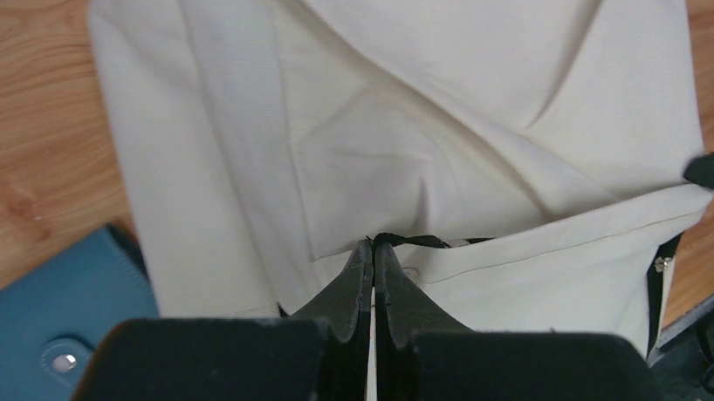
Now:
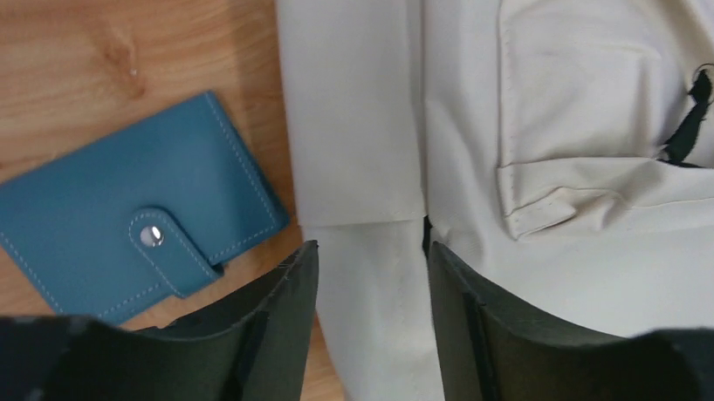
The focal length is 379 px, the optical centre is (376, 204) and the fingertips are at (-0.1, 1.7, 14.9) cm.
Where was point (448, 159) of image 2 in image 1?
[276, 259]
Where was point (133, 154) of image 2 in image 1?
[40, 294]
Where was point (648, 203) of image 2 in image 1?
[437, 276]
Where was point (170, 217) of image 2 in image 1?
[82, 343]
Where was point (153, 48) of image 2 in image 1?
[53, 195]
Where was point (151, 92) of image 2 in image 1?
[55, 232]
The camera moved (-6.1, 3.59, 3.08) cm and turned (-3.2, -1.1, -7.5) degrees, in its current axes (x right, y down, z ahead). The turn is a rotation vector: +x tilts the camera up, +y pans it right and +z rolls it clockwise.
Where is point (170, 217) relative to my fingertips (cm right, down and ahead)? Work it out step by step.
In image 1: (82, 343)
Lens distortion: small
Corrected for the turn = (82, 343) rotated by (3.2, 1.1, 7.5) degrees = (84, 280)
Parallax in x = 84 − 170 = -86 px
Pixels from centre = 84 − 376 = -292 px
Depth = (focal length × move right − pixels from centre × move ahead) ÷ parallax = (379 × (-6.1) − (-292) × 3.08) ÷ (-86) = (-2311.9 − (-899.36)) ÷ (-86) = -1412.54 ÷ (-86) = 16.4 cm
Right of the camera = (x − centre x) × depth ÷ focal length = (170 − 376) × 16.4 ÷ 379 = -8.9 cm
Down from the camera = (y − centre y) × depth ÷ focal length = (217 − 204) × 16.4 ÷ 379 = 0.6 cm
From the fingertips = (right, down, depth) − fingertips = (-8.9, 0.6, 16.4) − (-0.1, 1.7, 14.9) = (-8.8, -1.1, 1.5) cm
Would the fingertips close on that exact spot? no
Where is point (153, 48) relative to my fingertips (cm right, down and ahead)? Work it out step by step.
In image 1: (53, 195)
Lens distortion: small
Corrected for the turn = (53, 195) rotated by (3.2, 1.1, 7.5) degrees = (69, 133)
Parallax in y = 133 − 48 = 85 px
Pixels from centre = 133 − 204 = -71 px
Depth = (focal length × move down − pixels from centre × move ahead) ÷ parallax = (379 × 3.59 − (-71) × 3.08) ÷ 85 = (1360.61 − (-218.68)) ÷ 85 = 1579.29 ÷ 85 = 18.6 cm
Right of the camera ≈ -11.1 cm
Down from the camera ≈ -7.8 cm
From the fingertips = (right, down, depth) − fingertips = (-11.1, -7.8, 18.6) − (-0.1, 1.7, 14.9) = (-11.0, -9.5, 3.7) cm
Would the fingertips close on that exact spot? no
